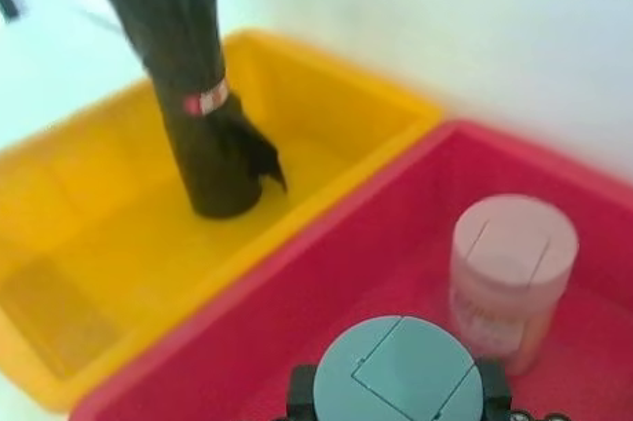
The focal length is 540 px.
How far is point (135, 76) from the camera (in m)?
0.475
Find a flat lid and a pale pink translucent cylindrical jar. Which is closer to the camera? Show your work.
Flat lid: at (392, 398), depth ≈ 14.6 cm
Pale pink translucent cylindrical jar: at (513, 279), depth ≈ 20.7 cm
Comparison: 14.6 < 20.7
Answer: flat lid
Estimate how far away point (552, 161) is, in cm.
27.2
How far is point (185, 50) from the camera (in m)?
0.259
